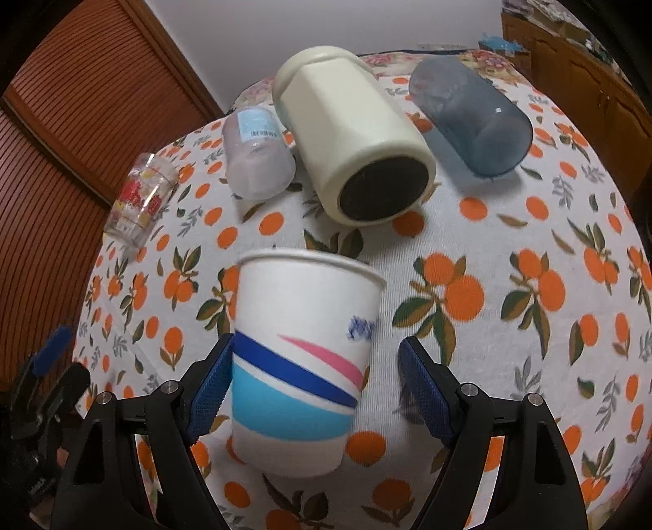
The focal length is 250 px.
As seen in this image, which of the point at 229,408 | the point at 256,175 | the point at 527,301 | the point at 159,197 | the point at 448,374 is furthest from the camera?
the point at 159,197

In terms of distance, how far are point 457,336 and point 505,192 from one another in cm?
11.3

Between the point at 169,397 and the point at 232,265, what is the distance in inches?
4.97

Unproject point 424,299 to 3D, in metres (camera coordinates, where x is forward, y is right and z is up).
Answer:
(0.130, 0.059, -0.016)

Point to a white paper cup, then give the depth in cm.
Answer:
(299,363), 8.7 cm

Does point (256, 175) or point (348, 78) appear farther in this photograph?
point (256, 175)

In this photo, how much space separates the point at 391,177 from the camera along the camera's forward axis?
118mm

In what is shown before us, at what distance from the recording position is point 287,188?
7.86 inches

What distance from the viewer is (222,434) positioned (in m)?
0.128

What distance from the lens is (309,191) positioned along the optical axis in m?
0.191

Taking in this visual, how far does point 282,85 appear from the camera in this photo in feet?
0.489

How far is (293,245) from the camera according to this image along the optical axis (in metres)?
0.172

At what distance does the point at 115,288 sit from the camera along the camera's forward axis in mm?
231

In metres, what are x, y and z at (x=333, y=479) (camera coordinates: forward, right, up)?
(0.101, 0.008, -0.113)

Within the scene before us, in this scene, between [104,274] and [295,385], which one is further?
[104,274]

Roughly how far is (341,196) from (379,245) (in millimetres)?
45

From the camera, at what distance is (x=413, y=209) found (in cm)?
15.6

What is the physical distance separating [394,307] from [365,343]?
0.040m
